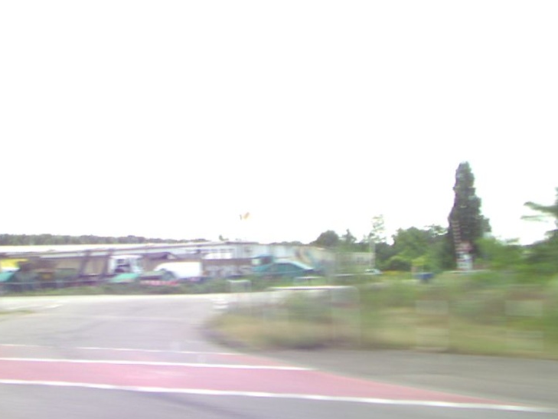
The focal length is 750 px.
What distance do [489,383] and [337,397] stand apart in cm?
234

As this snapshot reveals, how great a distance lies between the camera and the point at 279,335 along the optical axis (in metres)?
14.2

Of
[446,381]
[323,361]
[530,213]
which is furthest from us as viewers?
[530,213]

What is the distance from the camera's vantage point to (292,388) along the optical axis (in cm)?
954

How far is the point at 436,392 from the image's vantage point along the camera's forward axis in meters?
9.62

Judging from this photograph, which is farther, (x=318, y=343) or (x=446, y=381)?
(x=318, y=343)

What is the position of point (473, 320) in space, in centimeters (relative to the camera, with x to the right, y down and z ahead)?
(395, 225, 1637)

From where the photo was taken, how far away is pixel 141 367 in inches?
455

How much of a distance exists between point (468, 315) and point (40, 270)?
4446 centimetres

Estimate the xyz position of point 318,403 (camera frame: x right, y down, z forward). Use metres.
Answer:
(0.43, 2.13, 8.61)

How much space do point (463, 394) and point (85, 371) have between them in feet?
17.5

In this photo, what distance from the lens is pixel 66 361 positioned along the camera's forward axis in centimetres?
1223

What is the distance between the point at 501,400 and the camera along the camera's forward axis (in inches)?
362

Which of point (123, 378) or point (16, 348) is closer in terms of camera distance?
point (123, 378)

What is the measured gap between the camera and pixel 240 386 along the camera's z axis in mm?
9767

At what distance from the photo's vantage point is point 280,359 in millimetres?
12899

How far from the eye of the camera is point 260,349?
13.8 meters

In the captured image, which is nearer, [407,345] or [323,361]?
[323,361]

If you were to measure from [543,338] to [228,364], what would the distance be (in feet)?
18.4

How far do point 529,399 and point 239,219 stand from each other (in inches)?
332

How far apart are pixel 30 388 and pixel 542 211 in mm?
36921

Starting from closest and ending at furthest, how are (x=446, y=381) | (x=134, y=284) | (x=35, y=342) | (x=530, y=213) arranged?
(x=446, y=381) → (x=35, y=342) → (x=530, y=213) → (x=134, y=284)

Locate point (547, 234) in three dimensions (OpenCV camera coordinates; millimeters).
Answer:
(13727, 1408, 42171)
